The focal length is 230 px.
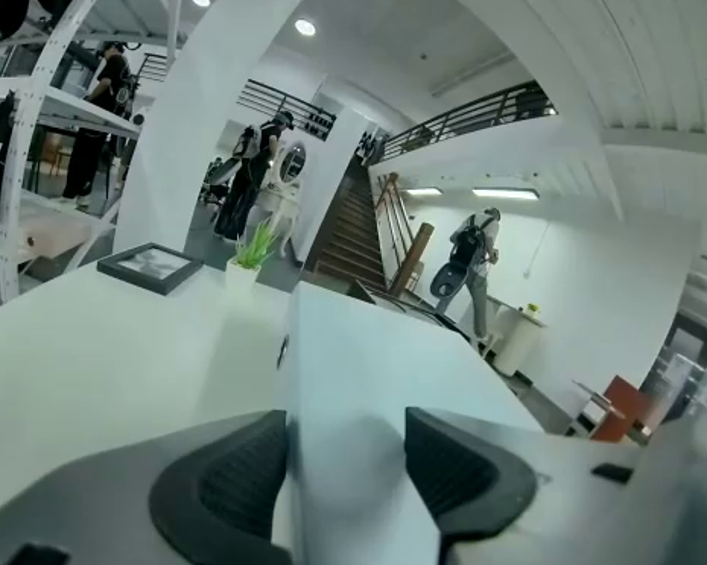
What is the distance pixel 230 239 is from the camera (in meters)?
2.684

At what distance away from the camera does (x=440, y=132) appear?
12.699ft

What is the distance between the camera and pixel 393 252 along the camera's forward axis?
13.638ft

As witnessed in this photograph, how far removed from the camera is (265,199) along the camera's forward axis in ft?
8.788

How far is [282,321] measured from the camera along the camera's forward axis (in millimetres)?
368

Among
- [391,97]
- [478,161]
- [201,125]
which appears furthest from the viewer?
[391,97]

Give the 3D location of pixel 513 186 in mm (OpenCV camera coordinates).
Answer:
(2569, -1590, 3193)

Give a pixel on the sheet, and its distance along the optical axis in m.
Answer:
(347,412), 0.103 m

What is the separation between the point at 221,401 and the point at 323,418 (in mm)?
140

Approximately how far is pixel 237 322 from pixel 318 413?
25.5cm

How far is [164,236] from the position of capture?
30.98 inches

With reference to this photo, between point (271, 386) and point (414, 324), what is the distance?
0.164 meters

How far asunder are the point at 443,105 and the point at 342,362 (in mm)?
8146

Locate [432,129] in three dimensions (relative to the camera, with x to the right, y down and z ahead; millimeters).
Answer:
(1756, -3412, 4523)

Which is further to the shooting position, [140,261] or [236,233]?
[236,233]

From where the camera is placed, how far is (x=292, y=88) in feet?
16.504

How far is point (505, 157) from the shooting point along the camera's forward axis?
104.85 inches

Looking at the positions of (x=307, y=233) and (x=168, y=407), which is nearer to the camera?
(x=168, y=407)
